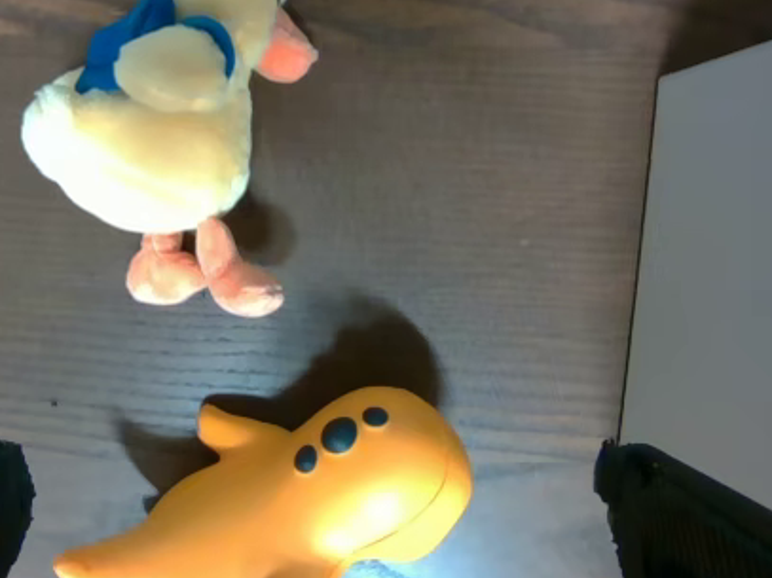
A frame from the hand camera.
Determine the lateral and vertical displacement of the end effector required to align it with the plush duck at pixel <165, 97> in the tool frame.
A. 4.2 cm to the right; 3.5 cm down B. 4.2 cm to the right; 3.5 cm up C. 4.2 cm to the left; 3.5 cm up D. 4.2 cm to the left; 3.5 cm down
C
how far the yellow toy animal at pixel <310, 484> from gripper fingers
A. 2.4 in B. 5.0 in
B
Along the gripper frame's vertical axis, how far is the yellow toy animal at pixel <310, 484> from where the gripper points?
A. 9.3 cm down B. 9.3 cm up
A
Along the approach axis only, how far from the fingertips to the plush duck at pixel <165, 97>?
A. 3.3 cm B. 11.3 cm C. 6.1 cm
B
